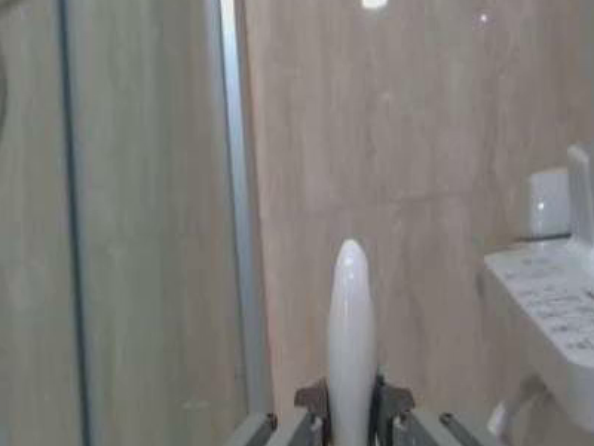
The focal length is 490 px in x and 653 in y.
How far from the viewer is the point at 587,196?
1.398ft

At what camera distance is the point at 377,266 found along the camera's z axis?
0.75m

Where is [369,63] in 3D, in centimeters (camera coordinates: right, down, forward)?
(11.4, -19.1, 78.0)

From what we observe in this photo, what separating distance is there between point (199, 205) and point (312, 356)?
24.4cm

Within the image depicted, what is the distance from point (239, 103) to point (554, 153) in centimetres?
49.2

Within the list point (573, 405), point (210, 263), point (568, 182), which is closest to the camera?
point (573, 405)

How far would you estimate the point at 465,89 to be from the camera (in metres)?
0.74

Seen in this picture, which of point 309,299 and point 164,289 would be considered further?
point 309,299

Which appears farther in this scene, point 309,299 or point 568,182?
point 309,299

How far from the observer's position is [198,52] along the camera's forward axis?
0.77m

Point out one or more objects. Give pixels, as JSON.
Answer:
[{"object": "toilet brush", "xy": [352, 344]}]

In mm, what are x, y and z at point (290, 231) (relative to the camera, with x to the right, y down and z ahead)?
(-11, 10, 781)

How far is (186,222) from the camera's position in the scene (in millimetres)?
713

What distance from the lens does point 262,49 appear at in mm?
821

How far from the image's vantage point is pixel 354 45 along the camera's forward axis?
788mm

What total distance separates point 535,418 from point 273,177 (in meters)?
0.47

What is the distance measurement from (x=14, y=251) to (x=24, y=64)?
0.830 feet

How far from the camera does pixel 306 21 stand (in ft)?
2.65
